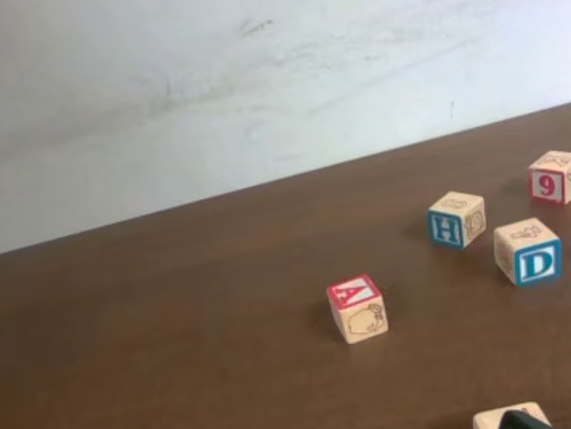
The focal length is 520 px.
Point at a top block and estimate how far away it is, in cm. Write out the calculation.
Position in the image: (558, 167)
Opposite edges: (557, 151), (557, 201)
Apparent span = 201 - 151 = 50 px
Actual span: about 4.0 cm
Distance = focal length * actual span / apparent span = 520 * 4.0 / 50 = 41.6 cm
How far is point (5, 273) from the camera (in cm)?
64.0
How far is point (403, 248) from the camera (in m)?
0.428
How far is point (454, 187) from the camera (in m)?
0.484
